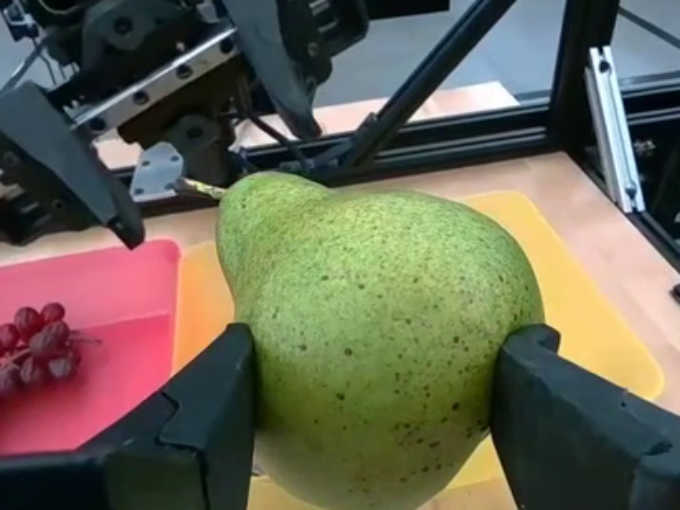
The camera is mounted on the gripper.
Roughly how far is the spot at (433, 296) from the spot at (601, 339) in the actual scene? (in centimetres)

26.4 cm

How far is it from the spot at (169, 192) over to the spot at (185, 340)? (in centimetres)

22.9 cm

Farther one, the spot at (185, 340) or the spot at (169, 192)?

the spot at (169, 192)

